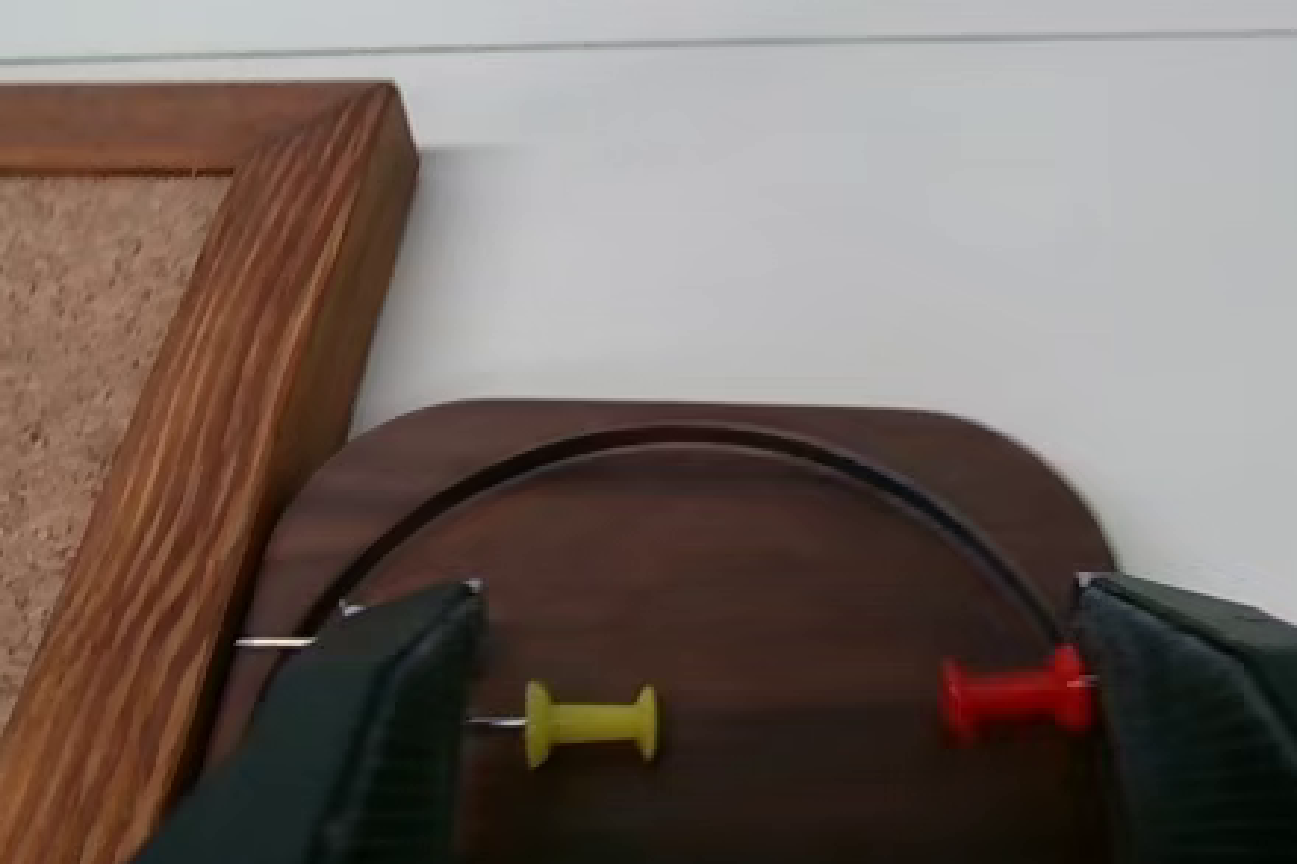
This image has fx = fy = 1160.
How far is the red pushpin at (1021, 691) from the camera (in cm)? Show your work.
Actual size ≈ 1.4 cm
Edge pixels: (941, 696), (1091, 688)
Apparent size = sqrt((1091 - 941)^2 + (696 - 688)^2) = 150 px
Depth = focal length * actual size / apparent size = 1160 * 1.4 / 150 = 10.8 cm
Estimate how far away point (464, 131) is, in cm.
18.5
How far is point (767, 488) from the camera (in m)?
0.128
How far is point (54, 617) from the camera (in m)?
0.116
